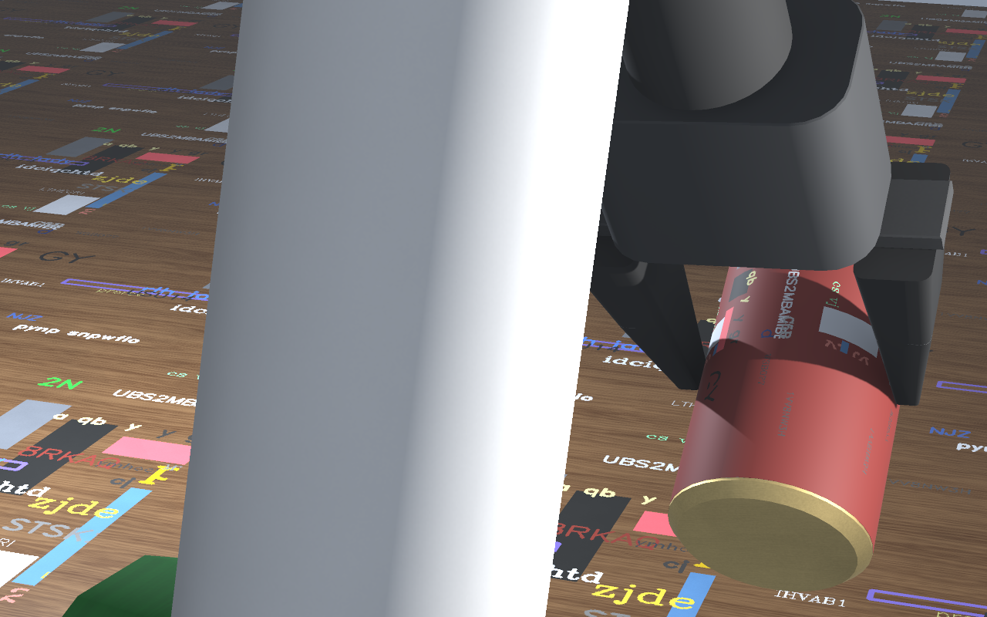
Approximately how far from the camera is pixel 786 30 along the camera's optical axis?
519 mm

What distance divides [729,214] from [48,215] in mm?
1140

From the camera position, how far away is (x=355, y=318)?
14.64 inches

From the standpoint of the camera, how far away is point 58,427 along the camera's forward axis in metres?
1.163

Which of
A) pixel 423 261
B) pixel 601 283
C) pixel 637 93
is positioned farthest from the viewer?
pixel 601 283

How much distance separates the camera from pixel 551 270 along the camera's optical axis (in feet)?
1.262

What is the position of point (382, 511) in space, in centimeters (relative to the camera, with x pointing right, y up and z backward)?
(-2.1, -3.9, -37.4)

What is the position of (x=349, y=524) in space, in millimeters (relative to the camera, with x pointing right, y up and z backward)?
(-28, -41, -375)

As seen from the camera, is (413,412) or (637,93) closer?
(413,412)

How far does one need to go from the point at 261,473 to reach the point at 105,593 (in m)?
0.064

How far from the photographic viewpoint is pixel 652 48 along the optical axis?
50.6 cm

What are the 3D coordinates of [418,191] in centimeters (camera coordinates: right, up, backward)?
(-1.4, 2.2, -36.8)

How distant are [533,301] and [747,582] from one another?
0.291 m

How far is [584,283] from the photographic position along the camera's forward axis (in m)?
0.400

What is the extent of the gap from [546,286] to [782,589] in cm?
29.1

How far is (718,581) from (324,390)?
634 mm

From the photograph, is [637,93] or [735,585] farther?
[735,585]

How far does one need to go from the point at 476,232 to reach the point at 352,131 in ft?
0.099

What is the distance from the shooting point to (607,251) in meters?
0.595

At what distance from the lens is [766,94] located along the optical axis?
521 mm

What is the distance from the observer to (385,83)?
0.367m

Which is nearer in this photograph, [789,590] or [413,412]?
[413,412]

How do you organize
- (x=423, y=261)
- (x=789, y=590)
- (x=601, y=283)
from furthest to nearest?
1. (x=789, y=590)
2. (x=601, y=283)
3. (x=423, y=261)
